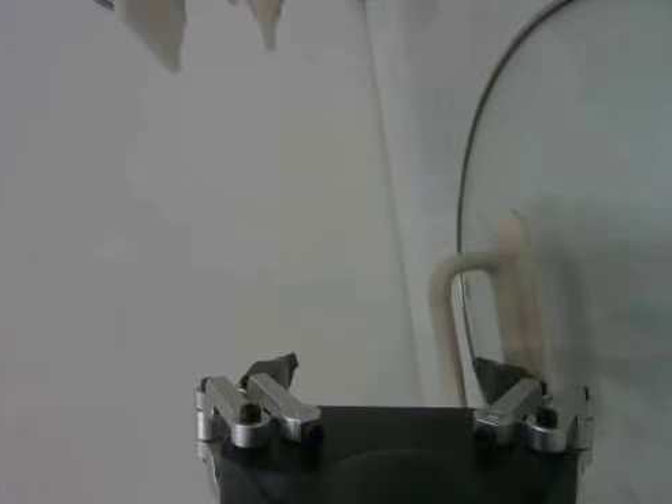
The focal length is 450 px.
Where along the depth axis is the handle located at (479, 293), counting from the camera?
33.4 cm

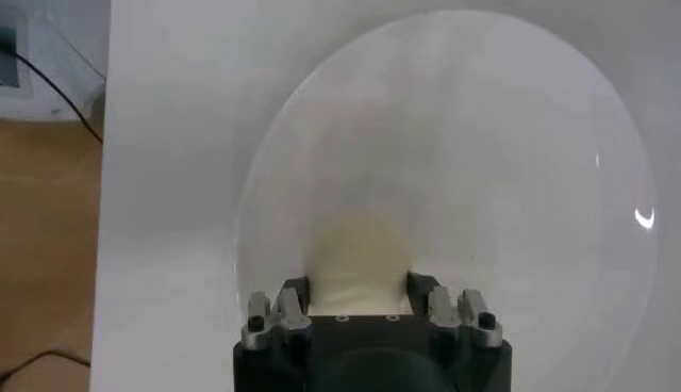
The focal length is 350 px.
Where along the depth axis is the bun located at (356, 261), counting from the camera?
24.1 cm

